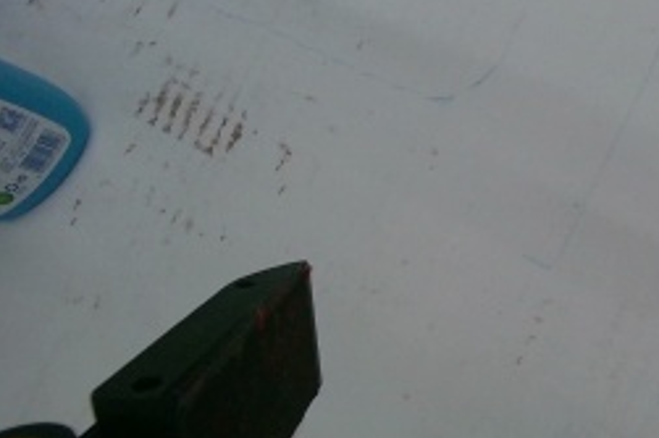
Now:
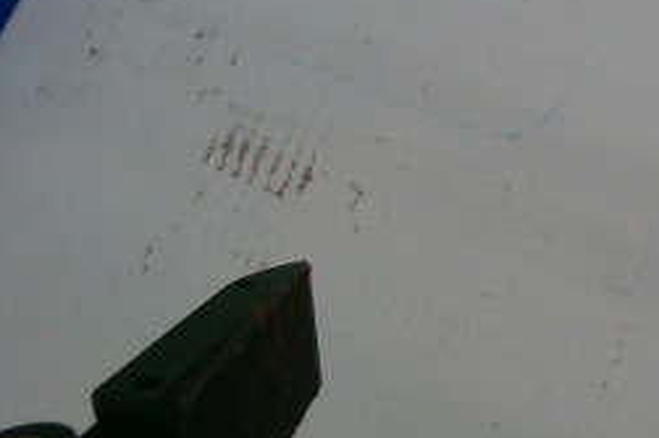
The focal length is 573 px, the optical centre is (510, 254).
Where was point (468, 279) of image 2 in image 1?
[389, 245]
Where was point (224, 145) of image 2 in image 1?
[157, 99]
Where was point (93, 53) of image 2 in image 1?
[33, 0]
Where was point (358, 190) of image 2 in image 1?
[286, 150]
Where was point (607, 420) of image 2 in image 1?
[519, 398]
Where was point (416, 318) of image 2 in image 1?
[335, 284]
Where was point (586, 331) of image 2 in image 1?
[504, 305]
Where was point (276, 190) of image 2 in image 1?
[206, 147]
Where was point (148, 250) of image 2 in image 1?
[77, 204]
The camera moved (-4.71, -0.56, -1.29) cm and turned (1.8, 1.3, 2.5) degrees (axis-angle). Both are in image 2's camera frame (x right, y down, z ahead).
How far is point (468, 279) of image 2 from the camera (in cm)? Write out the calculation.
In image 1: (389, 245)
Lens distortion: small
Without the rotation = (389, 245) rotated by (-1.8, -1.3, -2.5) degrees = (375, 269)
Parallax in x = 375 - 468 = -93 px
Pixels from centre = 375 - 510 = -135 px
Depth = (focal length * move right - pixels from centre * move ahead) / parallax = (573 * (-4.71) - (-135) * (-1.29)) / (-93) = (-2698.83 - 174.15) / (-93) = -2872.98 / (-93) = 30.9 cm
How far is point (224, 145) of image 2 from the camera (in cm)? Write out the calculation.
In image 1: (157, 99)
Lens distortion: small
Without the rotation = (157, 99) rotated by (-1.8, -1.3, -2.5) degrees = (135, 132)
Parallax in x = 135 - 224 = -89 px
Pixels from centre = 135 - 510 = -375 px
Depth = (focal length * move right - pixels from centre * move ahead) / parallax = (573 * (-4.71) - (-375) * (-1.29)) / (-89) = (-2698.83 - 483.75) / (-89) = -3182.58 / (-89) = 35.8 cm
